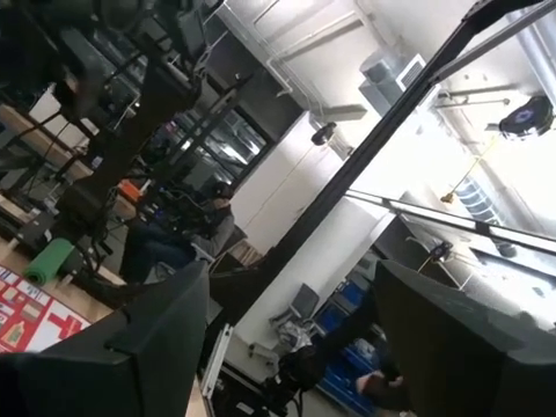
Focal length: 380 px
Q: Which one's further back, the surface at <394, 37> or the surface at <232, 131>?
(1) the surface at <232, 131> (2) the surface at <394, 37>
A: (1) the surface at <232, 131>
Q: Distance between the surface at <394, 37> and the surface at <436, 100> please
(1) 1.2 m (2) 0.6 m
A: (2) 0.6 m
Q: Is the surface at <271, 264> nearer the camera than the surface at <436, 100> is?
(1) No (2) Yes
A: (2) Yes
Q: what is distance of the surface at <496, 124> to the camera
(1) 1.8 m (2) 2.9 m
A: (2) 2.9 m
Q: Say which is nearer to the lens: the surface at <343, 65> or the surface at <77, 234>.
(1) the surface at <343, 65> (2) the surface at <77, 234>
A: (2) the surface at <77, 234>
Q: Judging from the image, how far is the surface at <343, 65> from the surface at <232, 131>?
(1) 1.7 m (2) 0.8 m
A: (1) 1.7 m
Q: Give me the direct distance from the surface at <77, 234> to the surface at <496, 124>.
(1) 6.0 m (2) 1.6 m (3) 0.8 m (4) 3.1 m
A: (4) 3.1 m
